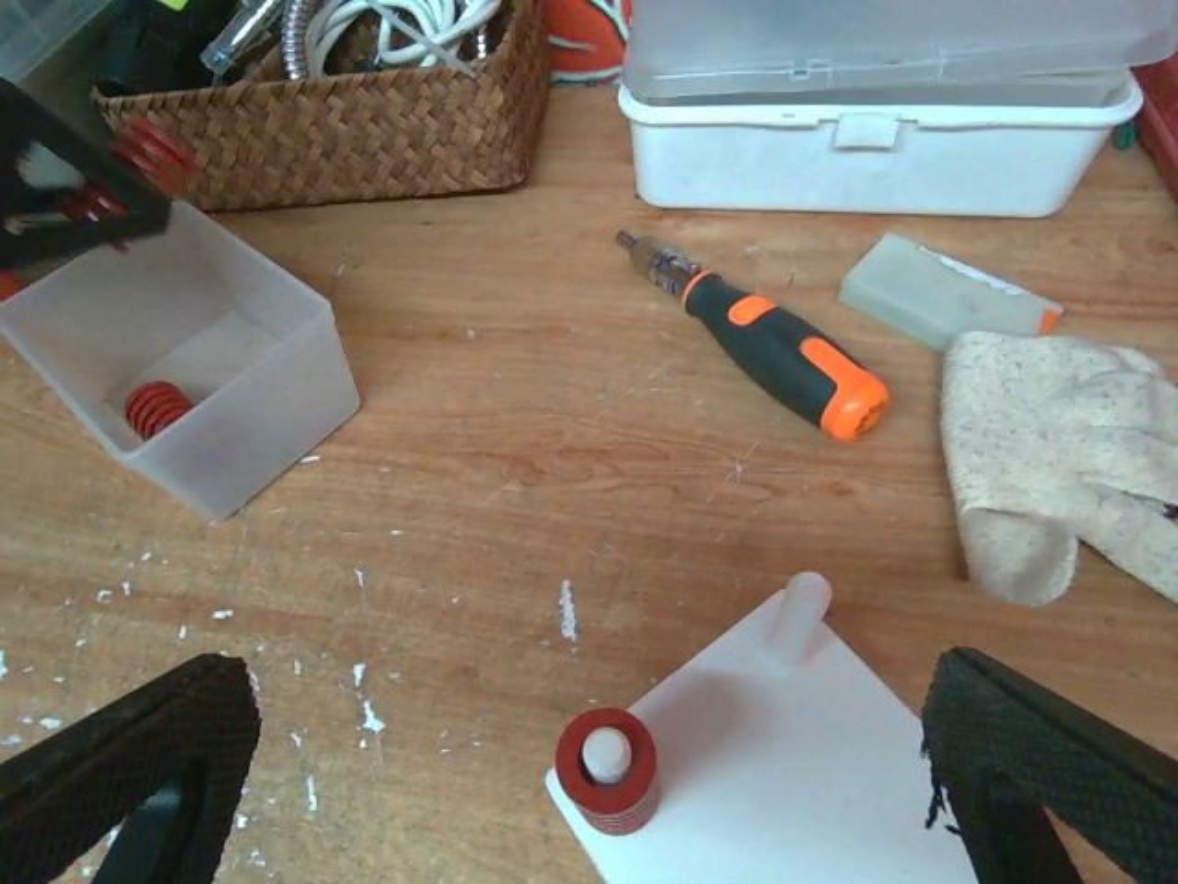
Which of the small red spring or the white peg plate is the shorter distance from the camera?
white peg plate
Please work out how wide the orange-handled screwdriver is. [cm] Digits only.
3.4
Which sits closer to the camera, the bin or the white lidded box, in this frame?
bin
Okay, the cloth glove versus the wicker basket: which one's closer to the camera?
cloth glove
